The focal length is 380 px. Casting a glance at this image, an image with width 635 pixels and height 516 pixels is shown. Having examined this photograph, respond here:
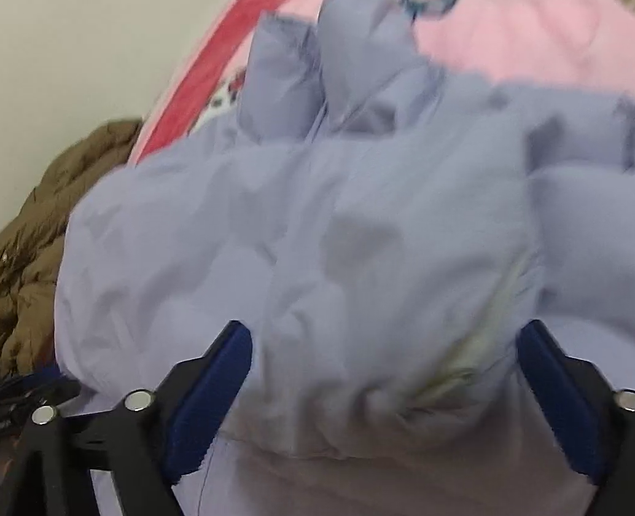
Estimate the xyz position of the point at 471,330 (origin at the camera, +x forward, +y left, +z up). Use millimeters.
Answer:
(102, -44, -22)

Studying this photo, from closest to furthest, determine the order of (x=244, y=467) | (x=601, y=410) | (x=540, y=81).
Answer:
1. (x=601, y=410)
2. (x=244, y=467)
3. (x=540, y=81)

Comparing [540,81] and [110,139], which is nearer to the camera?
[540,81]

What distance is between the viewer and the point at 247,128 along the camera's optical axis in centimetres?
27.5

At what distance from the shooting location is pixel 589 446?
5.6cm

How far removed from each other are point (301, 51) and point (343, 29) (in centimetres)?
6.8

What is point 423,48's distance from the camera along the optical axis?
30.4 centimetres

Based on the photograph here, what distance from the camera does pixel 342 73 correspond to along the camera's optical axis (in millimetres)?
201

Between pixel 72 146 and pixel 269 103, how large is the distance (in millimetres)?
515

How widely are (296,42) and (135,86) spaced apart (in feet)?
2.18

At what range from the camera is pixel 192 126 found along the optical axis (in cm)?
45.7

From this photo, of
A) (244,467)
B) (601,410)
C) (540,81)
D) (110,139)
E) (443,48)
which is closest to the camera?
(601,410)

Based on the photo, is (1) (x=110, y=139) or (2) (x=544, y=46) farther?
(1) (x=110, y=139)

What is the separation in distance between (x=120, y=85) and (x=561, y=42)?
838mm

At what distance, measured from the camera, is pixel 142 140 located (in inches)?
21.43

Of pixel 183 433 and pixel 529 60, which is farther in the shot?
pixel 529 60

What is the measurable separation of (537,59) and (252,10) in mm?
551

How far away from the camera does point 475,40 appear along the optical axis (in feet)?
0.91

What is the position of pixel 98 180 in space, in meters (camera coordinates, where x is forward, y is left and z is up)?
(0.491, 0.335, 0.106)

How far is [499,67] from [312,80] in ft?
0.50

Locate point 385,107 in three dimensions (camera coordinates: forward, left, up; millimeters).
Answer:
(185, -34, 79)

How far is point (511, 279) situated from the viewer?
101 mm

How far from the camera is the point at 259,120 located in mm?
272
